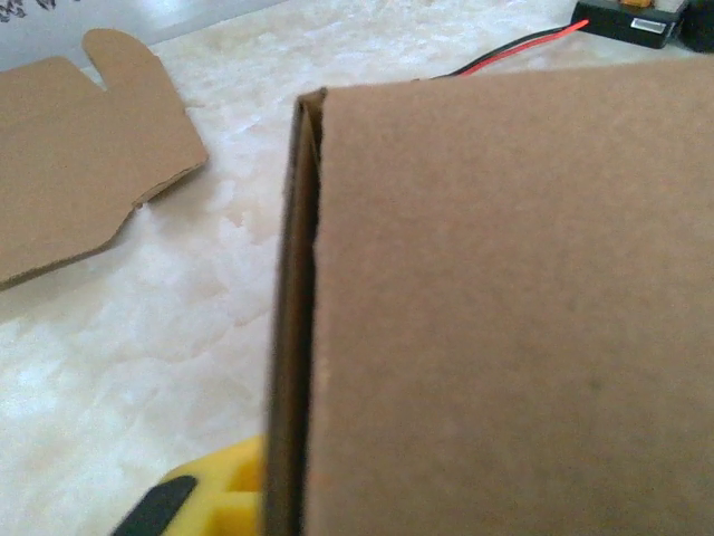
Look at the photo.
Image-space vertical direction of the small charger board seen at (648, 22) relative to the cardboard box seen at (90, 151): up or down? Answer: up
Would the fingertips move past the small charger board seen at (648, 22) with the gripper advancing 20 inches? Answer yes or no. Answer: Yes
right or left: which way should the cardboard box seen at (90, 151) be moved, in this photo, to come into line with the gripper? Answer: right
